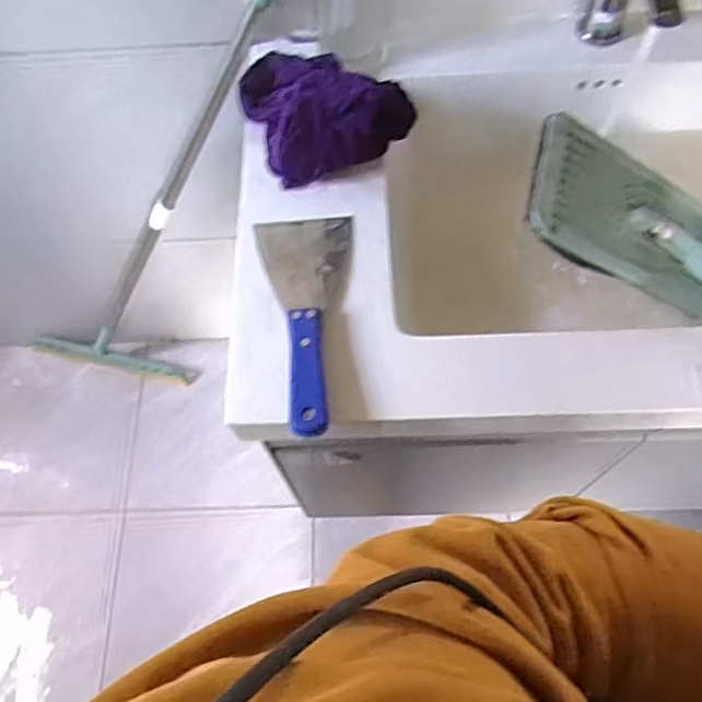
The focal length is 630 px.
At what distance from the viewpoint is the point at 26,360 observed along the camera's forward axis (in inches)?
58.16

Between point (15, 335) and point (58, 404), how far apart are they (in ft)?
0.864

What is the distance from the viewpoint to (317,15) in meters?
0.665

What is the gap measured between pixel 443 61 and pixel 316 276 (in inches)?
13.11

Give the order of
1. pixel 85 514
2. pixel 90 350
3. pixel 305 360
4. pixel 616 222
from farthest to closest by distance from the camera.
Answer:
1. pixel 90 350
2. pixel 85 514
3. pixel 616 222
4. pixel 305 360

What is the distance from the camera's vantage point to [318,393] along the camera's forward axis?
20.58 inches

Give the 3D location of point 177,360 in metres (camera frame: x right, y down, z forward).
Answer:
(-0.394, 0.021, 1.436)

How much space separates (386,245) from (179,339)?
984 mm

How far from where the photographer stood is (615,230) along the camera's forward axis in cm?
59.8

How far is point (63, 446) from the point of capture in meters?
1.434

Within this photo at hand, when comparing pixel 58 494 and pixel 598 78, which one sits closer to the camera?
pixel 598 78

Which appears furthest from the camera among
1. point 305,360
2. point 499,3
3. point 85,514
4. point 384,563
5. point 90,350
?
point 90,350

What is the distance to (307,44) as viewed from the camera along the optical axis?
693 mm

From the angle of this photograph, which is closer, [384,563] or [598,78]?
[384,563]

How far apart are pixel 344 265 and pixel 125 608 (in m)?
1.025

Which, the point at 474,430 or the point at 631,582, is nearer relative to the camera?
the point at 631,582

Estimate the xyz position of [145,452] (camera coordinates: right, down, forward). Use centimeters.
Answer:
(-44.7, 22.1, 137.7)

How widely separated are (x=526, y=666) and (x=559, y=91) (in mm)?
690

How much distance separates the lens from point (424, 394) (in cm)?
57.6

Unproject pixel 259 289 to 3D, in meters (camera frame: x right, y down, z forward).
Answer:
(-0.086, -0.058, 0.595)

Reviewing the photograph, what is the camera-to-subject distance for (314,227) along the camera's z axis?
0.623 m

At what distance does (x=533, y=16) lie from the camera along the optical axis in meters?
0.716

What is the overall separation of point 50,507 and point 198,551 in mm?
346
